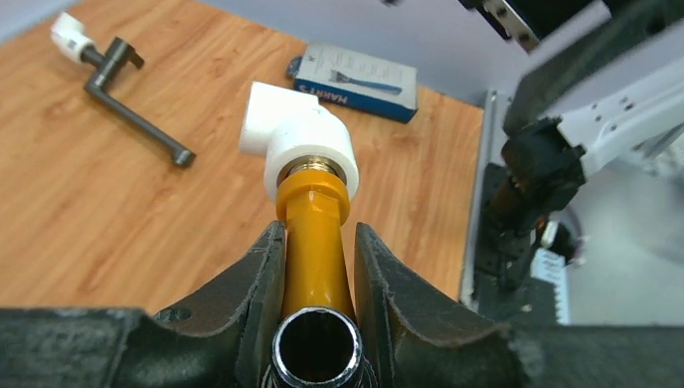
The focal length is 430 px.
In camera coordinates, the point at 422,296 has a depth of 0.089 m.
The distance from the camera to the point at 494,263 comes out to 0.533 m.
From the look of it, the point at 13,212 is 0.434 m from the camera.
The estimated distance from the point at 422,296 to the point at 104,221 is 0.455 m.
